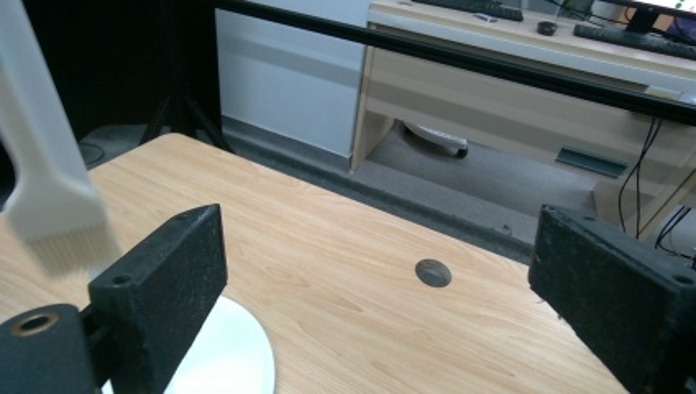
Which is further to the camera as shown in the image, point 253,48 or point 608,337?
point 253,48

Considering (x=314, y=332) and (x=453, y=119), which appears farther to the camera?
(x=453, y=119)

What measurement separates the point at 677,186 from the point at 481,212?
0.64 m

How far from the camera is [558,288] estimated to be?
86mm

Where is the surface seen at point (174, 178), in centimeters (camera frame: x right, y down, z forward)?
(-27.9, -3.0, 57.6)

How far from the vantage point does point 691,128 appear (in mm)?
1085

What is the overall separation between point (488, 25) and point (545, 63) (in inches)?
8.84

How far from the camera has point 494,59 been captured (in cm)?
93.6

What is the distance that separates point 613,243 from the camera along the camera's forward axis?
0.234ft

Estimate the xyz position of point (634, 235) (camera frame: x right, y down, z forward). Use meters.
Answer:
(1.061, 0.144, 1.308)

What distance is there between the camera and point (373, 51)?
137.5cm

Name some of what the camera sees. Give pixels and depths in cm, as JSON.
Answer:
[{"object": "brush", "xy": [46, 179], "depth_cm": 16.5}]

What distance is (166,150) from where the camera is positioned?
637 millimetres

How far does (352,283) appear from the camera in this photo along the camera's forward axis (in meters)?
0.45

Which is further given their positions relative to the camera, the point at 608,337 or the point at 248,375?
the point at 248,375

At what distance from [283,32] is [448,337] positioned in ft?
4.59

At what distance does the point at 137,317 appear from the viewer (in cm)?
6.0

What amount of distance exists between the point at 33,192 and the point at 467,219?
1475 mm
